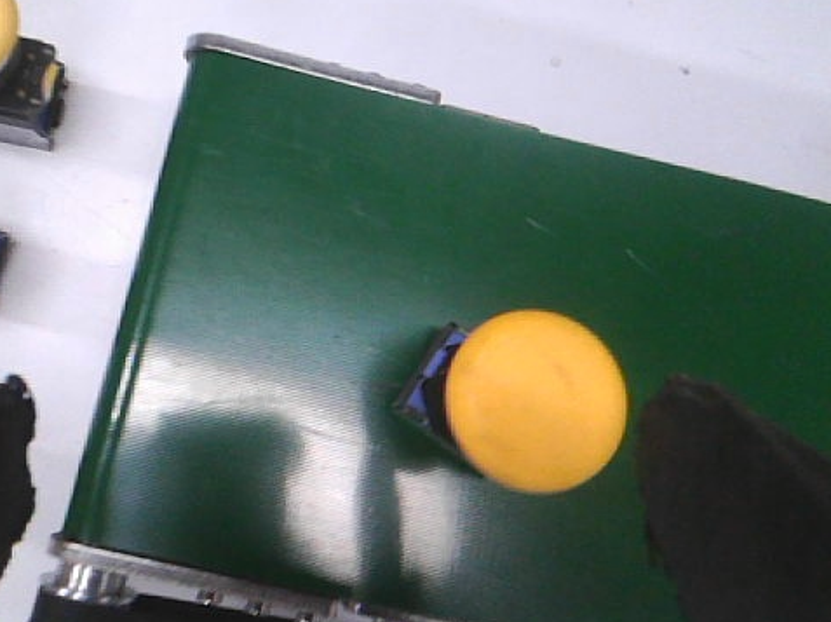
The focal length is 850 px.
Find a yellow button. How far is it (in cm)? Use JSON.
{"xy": [535, 396], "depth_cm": 17.7}
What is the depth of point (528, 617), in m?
0.238
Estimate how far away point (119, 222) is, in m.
0.320
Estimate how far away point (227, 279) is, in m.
0.251
